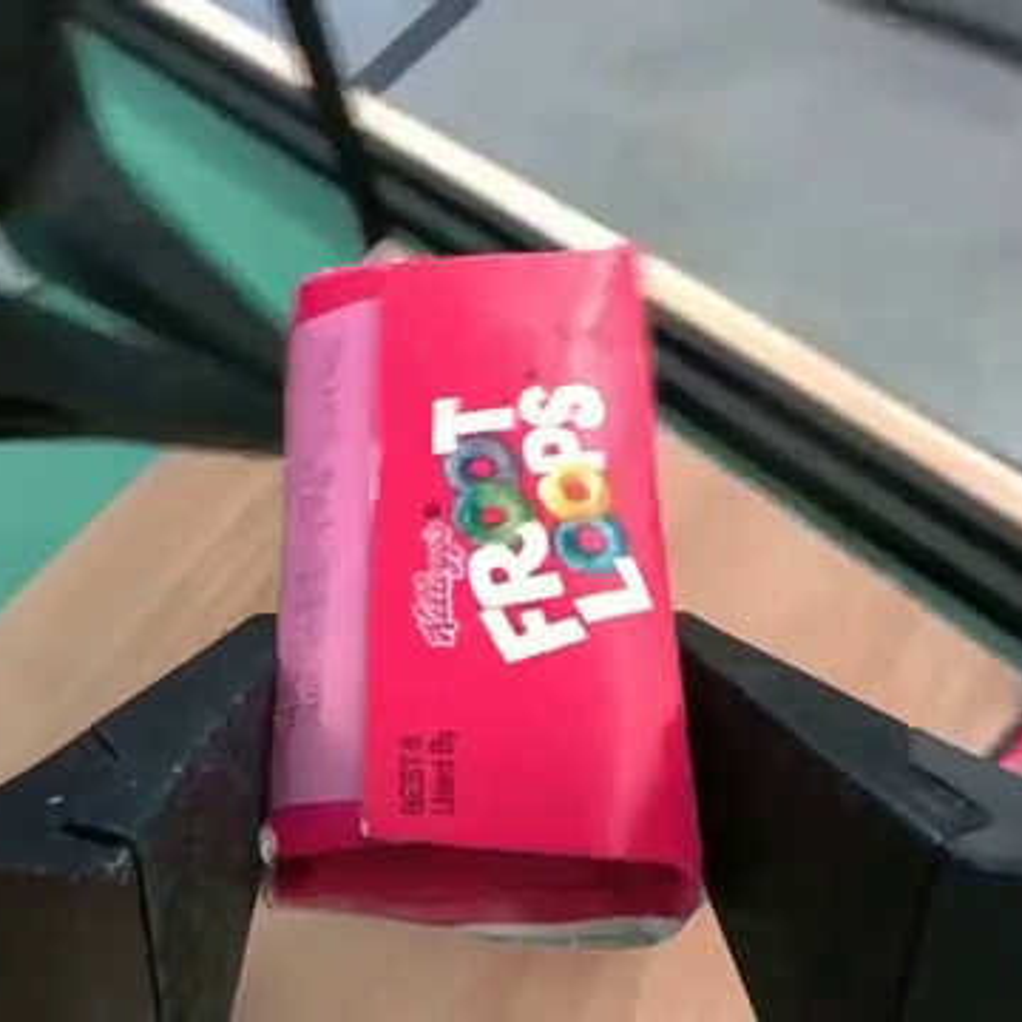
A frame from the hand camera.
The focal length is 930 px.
**Longest side of the red cereal box at (481,784) — how long?**
about 7.3 cm

**I need the width of the red cereal box at (481,784).**
about 3.9 cm

**Checking: how far is the red cereal box at (481,784) from my camera right now?**
about 8.3 cm

